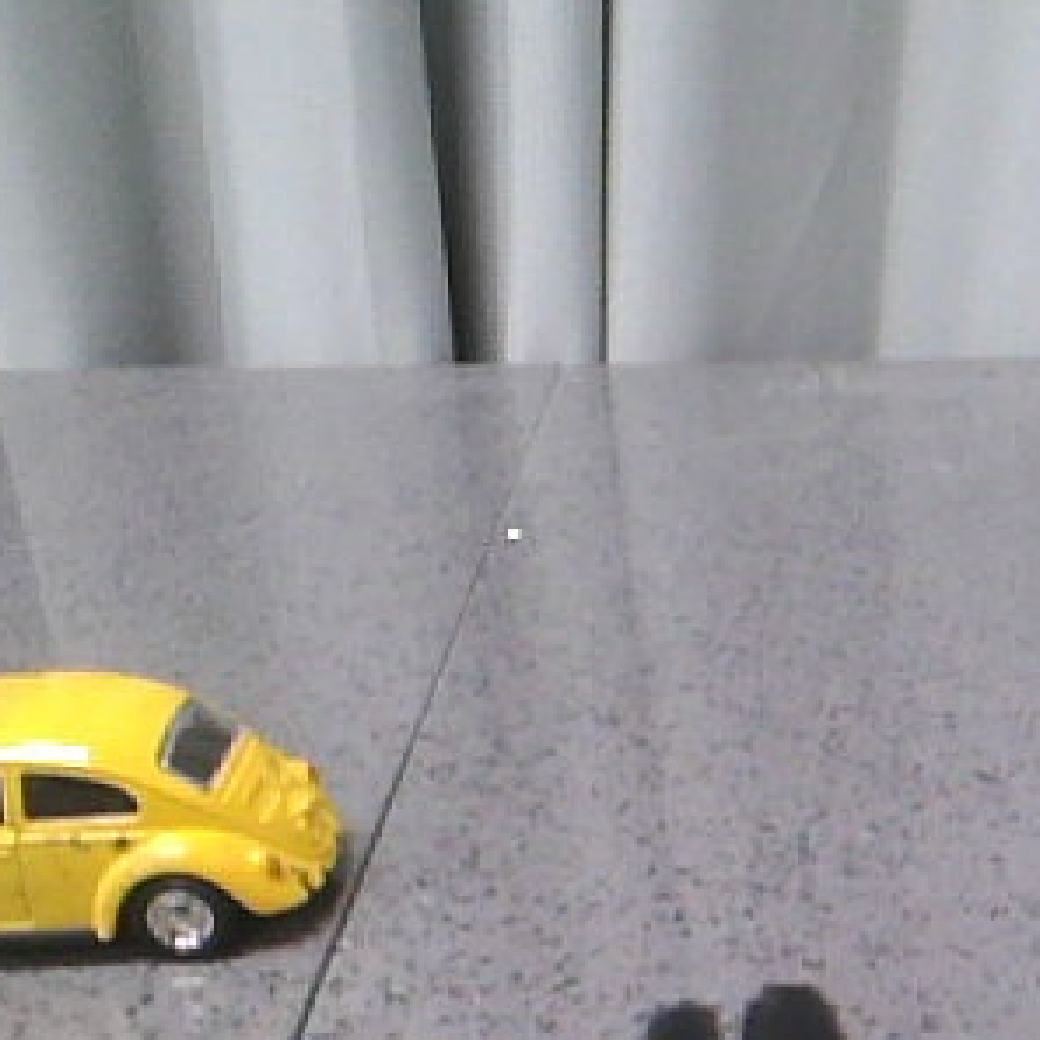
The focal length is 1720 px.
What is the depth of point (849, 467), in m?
0.558
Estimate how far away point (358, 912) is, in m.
0.315
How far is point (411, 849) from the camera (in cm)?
33.5
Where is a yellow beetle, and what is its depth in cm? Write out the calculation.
Position in the image: (99, 803)
Endpoints: (12, 677), (19, 929)
Apparent size = sqrt((19 - 12)^2 + (929 - 677)^2) = 252 px
True size: about 4.6 cm
Depth = focal length * true size / apparent size = 1720 * 4.6 / 252 = 31.4 cm
